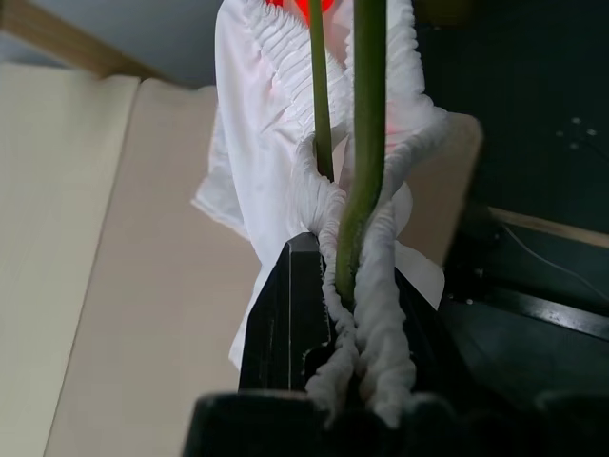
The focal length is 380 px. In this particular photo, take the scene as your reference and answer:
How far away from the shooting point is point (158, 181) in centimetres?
45.9

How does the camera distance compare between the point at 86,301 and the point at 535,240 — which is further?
the point at 535,240

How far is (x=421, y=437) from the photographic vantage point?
0.05 metres

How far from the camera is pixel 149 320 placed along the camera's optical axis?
1.427 feet

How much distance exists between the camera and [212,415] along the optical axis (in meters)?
0.05

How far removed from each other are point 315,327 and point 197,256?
1.201ft

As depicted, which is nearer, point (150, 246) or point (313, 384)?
point (313, 384)

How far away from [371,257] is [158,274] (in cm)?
41.6

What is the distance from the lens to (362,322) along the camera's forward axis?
62 millimetres

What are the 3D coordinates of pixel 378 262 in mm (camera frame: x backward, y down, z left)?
(-65, 6, -14)

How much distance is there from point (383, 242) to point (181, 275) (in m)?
0.39

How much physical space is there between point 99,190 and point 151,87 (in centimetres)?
15.9

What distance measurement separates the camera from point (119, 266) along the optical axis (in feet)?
1.56

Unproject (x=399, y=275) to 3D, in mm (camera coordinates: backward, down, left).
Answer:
(-66, 8, -17)

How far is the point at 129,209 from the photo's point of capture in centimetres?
47.9

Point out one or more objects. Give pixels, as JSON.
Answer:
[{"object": "thin olive wire hanger", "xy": [367, 143]}]

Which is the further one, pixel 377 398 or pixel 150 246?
pixel 150 246

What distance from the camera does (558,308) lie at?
818mm
